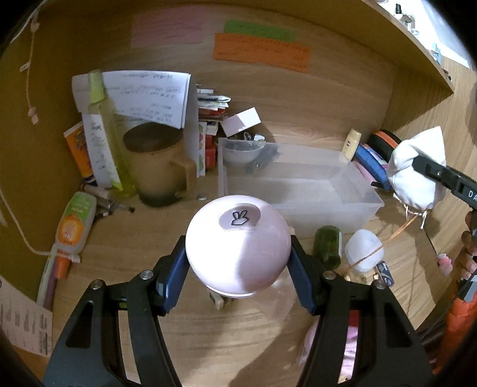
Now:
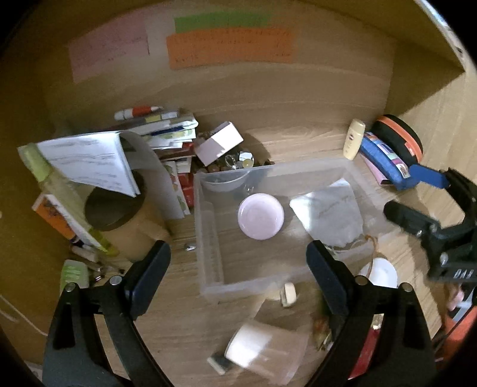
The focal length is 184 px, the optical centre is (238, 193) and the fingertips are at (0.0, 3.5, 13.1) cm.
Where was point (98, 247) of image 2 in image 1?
[115, 183]
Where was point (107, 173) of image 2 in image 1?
[164, 104]
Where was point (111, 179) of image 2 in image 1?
[163, 111]
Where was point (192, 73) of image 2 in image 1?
[229, 65]
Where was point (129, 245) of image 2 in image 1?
[155, 175]
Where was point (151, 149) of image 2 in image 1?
[196, 102]
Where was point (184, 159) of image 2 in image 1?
[214, 123]
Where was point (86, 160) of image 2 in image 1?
[148, 91]
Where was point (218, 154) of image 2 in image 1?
[239, 129]
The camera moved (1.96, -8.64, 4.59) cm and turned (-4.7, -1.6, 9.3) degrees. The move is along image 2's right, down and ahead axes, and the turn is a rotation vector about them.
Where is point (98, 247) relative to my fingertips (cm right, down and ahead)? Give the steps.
In image 1: (115, 183)
Lens distortion: too large to triangulate
Estimated depth ≈ 21.1 cm
Right of the camera ≈ -21.6 cm
Down from the camera ≈ 8.3 cm
From the fingertips = (right, down, depth) - fingertips = (-21.6, 8.3, 21.1) - (0.0, 3.5, 13.1) = (-21.6, 4.8, 8.0) cm
Between the fingers? no
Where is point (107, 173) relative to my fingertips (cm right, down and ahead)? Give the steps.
In image 1: (164, 104)
Lens distortion: too large to triangulate
Estimated depth ≈ 13.5 cm
Right of the camera ≈ -11.9 cm
Down from the camera ≈ -1.8 cm
From the fingertips = (right, down, depth) - fingertips = (-11.9, -1.8, 13.5) - (0.0, 3.5, 13.1) = (-11.9, -5.3, 0.4) cm
Between the fingers? no
